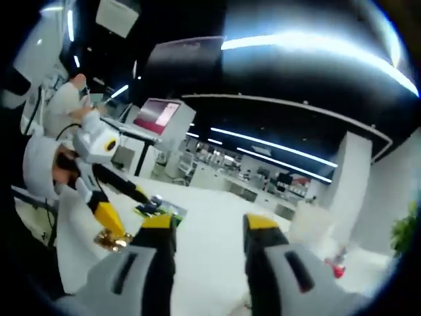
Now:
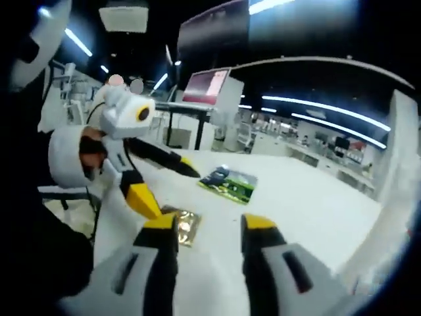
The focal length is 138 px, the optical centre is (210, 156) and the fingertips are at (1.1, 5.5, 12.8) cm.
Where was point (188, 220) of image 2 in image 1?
[126, 239]
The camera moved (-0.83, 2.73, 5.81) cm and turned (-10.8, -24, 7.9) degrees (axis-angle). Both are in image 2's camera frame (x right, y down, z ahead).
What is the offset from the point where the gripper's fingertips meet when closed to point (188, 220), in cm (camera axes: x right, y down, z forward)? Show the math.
Same point in image 1: (126, 239)
Lens distortion: too large to triangulate
Estimated depth ≈ 18.7 cm
Right of the camera ≈ -3.2 cm
Down from the camera ≈ 9.4 cm
From the fingertips = (right, down, depth) - fingertips = (-3.2, 9.4, 18.7) - (1.1, 5.5, 12.8) = (-4.3, 3.9, 5.9) cm
Is that point where the fingertips would close? no
